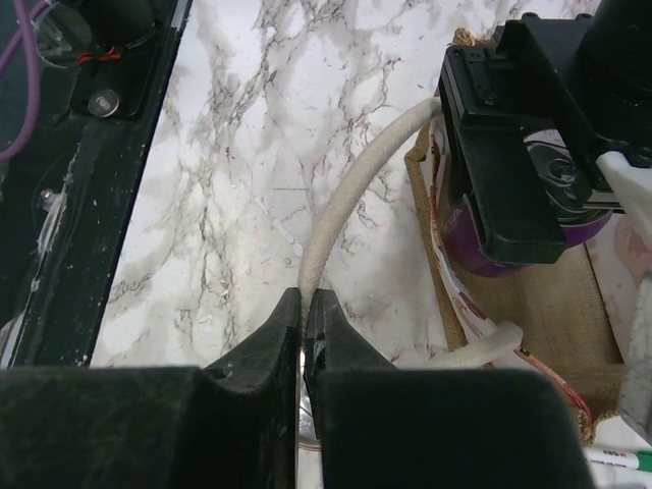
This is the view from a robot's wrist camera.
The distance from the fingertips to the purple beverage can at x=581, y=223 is 128 mm.
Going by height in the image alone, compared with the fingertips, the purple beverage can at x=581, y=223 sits higher.
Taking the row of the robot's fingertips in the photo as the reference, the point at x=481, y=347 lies below it.
